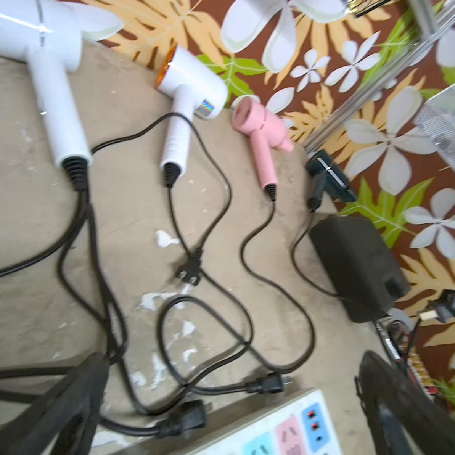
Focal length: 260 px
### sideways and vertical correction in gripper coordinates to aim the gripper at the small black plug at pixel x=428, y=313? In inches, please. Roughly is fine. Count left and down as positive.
[-8, 4]

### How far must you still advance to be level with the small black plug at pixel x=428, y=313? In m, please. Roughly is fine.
0.13

